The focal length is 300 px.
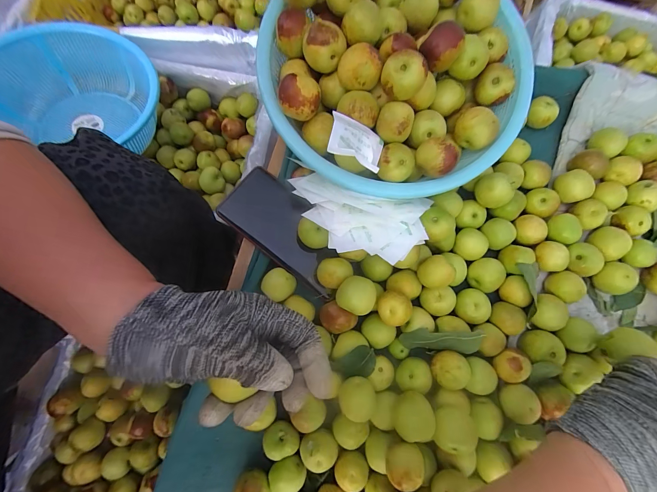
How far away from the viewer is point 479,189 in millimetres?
317

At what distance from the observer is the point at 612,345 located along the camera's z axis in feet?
0.894

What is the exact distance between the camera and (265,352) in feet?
0.568

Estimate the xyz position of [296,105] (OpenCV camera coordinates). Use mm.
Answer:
(-28, -124, 261)

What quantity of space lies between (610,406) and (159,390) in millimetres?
503

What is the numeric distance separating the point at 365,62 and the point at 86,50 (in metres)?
0.531

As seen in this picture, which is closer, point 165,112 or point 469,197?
point 469,197

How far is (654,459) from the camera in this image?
6.94 inches

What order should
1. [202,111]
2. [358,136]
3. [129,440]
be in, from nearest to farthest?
[358,136]
[129,440]
[202,111]

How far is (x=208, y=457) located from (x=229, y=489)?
0.036 m

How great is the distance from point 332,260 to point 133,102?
53.3 centimetres

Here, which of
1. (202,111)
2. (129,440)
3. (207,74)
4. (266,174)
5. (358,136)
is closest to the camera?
(358,136)

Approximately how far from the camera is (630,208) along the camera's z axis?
0.330 m

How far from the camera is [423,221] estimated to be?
295 mm

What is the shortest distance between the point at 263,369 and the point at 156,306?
7.0 centimetres

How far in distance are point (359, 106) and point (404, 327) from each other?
0.719 feet

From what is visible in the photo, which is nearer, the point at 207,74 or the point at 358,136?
the point at 358,136

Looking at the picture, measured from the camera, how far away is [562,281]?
0.313 metres

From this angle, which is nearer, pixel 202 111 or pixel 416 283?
pixel 416 283

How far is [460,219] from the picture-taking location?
13.03 inches

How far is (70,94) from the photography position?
1.780 feet

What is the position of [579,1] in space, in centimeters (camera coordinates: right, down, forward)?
(48.0, -46.8, 56.4)

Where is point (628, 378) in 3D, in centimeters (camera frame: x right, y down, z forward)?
(21.2, 9.4, 20.9)
